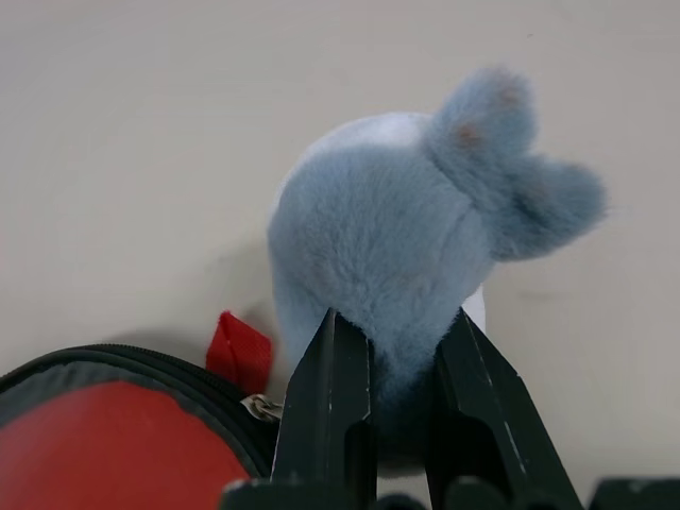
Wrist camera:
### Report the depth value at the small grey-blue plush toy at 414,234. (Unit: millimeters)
69

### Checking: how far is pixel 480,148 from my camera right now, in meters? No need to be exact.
0.07

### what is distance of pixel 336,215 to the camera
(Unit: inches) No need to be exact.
3

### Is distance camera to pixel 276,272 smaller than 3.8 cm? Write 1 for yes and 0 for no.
0

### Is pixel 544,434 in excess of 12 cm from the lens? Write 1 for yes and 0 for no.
0

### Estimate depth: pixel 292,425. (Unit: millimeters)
60

